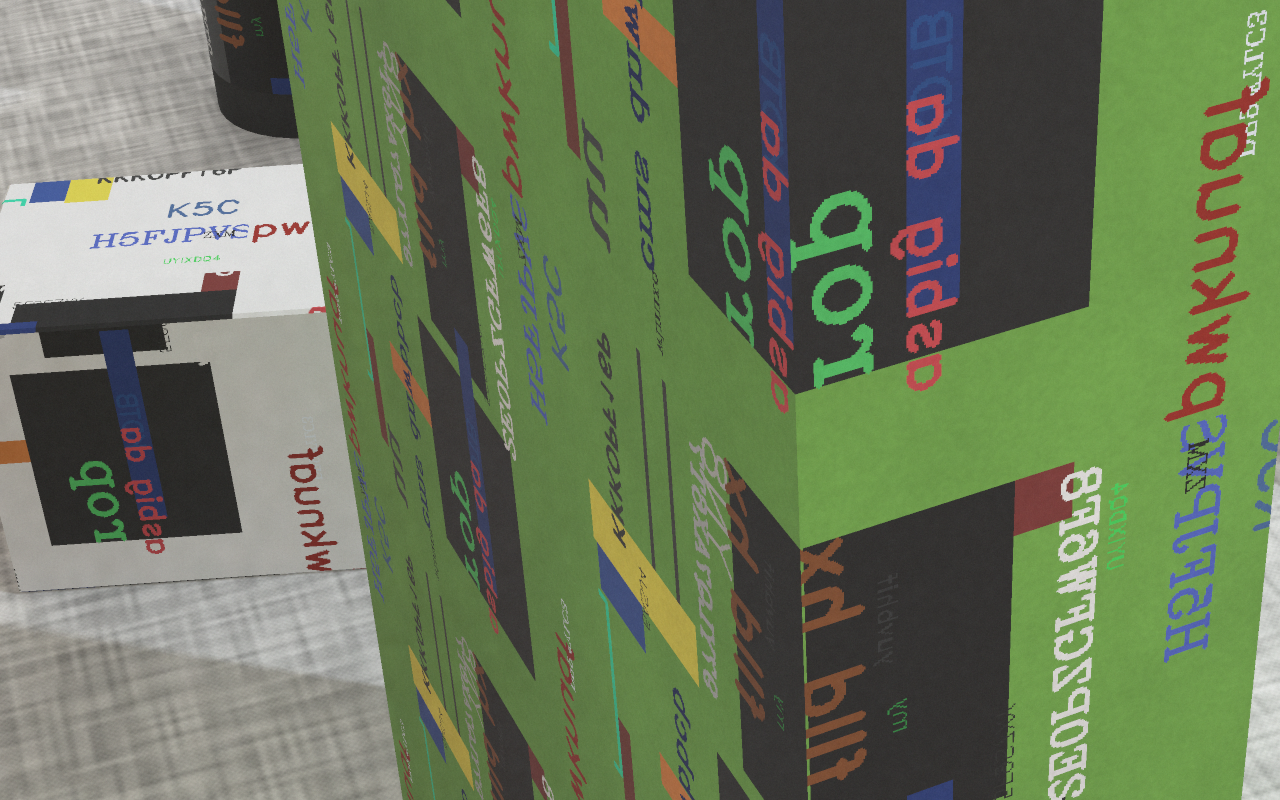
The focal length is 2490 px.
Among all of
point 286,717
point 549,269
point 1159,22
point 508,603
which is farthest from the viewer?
point 286,717

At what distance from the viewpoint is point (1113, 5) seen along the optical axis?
227 millimetres

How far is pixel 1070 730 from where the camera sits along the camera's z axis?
10.90 inches

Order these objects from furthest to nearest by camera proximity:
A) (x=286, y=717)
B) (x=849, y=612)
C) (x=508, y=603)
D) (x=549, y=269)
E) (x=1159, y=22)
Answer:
(x=286, y=717), (x=508, y=603), (x=549, y=269), (x=849, y=612), (x=1159, y=22)

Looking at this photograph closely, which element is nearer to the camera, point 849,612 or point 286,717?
point 849,612

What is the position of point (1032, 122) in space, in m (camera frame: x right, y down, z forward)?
(0.036, -0.026, 0.230)

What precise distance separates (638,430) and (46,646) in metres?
0.31

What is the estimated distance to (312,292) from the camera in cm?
54.6

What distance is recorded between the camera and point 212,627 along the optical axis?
567 mm

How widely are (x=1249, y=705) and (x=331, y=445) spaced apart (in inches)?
12.10

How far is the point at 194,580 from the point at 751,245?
14.51 inches

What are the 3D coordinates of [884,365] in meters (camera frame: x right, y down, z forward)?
(0.023, -0.003, 0.238)

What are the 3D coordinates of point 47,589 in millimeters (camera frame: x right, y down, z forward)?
(-138, 44, 580)

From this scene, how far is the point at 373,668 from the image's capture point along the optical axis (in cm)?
55.1

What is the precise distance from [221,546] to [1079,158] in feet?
1.22

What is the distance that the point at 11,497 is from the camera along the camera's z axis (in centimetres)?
56.5

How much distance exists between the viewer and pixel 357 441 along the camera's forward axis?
44.8 cm

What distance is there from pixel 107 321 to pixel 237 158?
217 mm

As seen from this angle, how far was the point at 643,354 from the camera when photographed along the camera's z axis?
0.28 meters

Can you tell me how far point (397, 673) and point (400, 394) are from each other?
90 millimetres

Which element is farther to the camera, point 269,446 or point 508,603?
point 269,446

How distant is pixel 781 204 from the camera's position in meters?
0.23

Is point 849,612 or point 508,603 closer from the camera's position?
point 849,612
